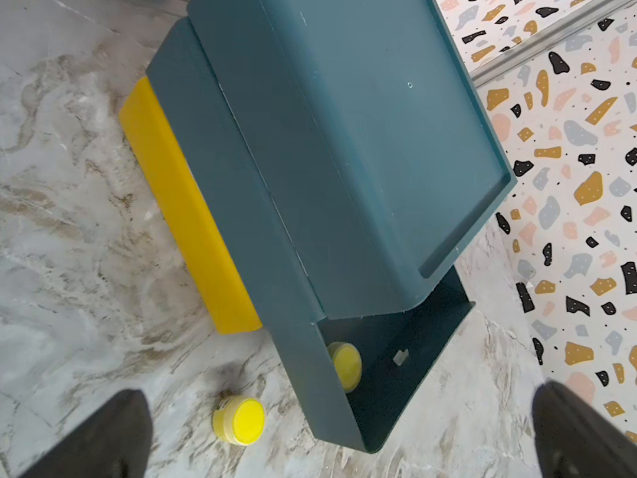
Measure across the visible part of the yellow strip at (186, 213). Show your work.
Actual size: about 19.4 cm
Endpoints: (130, 93), (241, 332)
Size in the image = sqrt((241 - 130)^2 + (332 - 93)^2) = 264 px
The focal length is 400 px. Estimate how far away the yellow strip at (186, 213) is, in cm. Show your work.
Depth = focal length * actual size / size in the image = 400 * 19.4 / 264 = 29.4 cm
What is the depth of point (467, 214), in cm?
26.6
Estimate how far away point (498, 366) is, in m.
0.63
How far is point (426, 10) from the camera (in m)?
0.31
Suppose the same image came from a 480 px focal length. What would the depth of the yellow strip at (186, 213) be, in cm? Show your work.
Depth = focal length * actual size / size in the image = 480 * 19.4 / 264 = 35.3 cm
